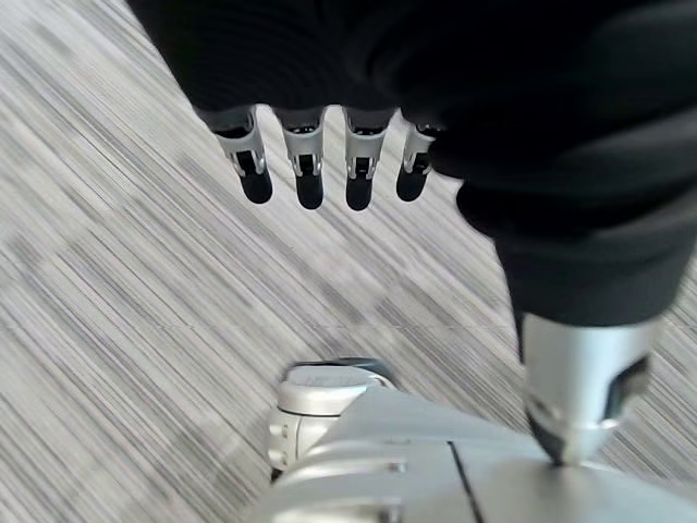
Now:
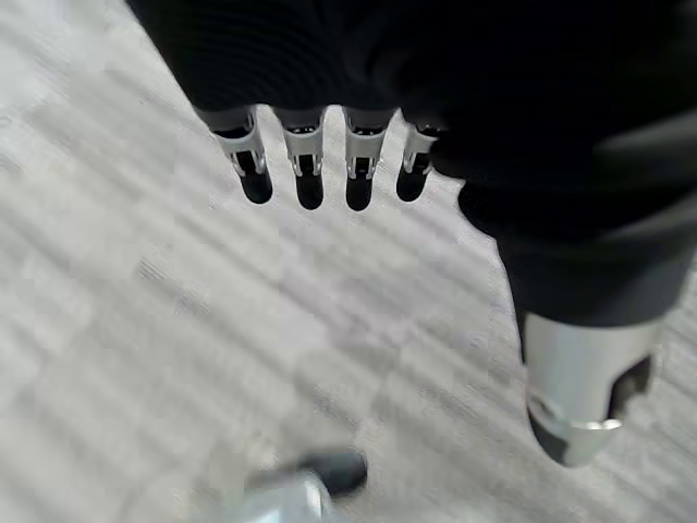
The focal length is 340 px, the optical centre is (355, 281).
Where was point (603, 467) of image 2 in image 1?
hidden
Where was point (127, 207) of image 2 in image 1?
[155, 116]
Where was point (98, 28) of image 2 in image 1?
out of view
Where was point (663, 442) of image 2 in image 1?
hidden
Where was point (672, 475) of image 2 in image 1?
hidden
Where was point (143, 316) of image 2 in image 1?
[168, 211]
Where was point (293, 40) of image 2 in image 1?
on the gripper
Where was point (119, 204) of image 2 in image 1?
[147, 112]
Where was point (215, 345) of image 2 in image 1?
[231, 243]
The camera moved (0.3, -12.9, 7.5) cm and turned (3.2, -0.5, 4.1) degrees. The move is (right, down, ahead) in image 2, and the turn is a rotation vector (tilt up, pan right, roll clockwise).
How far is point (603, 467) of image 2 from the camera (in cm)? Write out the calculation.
Match in image 1: hidden, so can't triangulate
Estimated depth ≈ 60.2 cm
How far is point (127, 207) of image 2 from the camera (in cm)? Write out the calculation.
Match in image 1: (155, 116)
Lens distortion: small
With the camera's turn undone = (155, 116) rotated by (-3.2, 0.5, -4.1) degrees = (153, 154)
Shift in y = 154 - 207 = -53 px
Pixels from centre = 154 - 281 = -127 px
Depth = (focal length × move down - pixels from centre × move ahead) / shift = (340 × (-12.9) - (-127) × 7.5) / (-53) = (-4386 - (-952.5)) / (-53) = -3433.5 / (-53) = 64.8 cm
